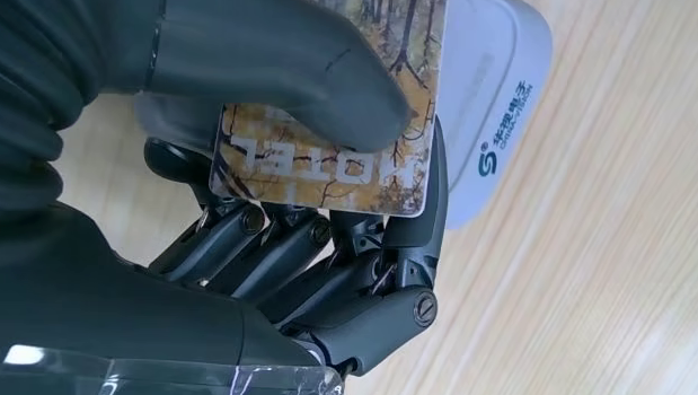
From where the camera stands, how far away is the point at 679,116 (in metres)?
0.21

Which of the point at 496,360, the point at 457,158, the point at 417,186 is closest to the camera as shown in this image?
the point at 417,186

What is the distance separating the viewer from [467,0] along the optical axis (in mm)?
158

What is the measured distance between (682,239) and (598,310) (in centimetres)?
5.7

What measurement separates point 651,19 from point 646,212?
0.09 metres

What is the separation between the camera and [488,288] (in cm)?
21.8

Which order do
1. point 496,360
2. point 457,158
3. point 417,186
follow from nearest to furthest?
point 417,186, point 457,158, point 496,360

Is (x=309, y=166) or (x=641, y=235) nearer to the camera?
(x=309, y=166)

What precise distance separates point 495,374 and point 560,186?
99 millimetres

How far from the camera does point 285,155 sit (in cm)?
12.2

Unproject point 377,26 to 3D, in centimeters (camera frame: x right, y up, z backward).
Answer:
(0.8, 4.4, -12.4)

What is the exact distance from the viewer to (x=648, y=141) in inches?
8.22

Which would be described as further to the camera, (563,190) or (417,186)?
(563,190)

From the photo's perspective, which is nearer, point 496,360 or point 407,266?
point 407,266

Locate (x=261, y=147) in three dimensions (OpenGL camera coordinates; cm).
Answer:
(-2.1, 1.2, -12.2)

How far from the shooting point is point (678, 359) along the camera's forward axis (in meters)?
0.26

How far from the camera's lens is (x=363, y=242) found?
133mm

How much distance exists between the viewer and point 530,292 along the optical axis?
0.733ft

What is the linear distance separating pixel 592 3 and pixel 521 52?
4.6 centimetres

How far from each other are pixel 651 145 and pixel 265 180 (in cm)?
18.2

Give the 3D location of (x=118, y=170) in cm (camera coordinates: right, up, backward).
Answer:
(-8.3, 1.0, -18.5)

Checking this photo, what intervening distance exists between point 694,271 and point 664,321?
3.1 cm

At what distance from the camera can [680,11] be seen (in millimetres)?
191
